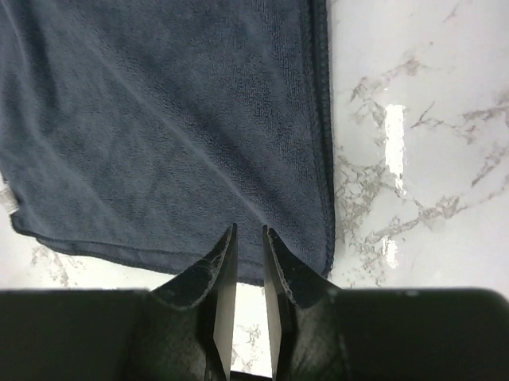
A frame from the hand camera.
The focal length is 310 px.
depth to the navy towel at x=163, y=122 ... 218 mm
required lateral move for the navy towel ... Left
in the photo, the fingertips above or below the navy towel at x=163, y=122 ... Below
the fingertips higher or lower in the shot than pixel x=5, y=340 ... Higher
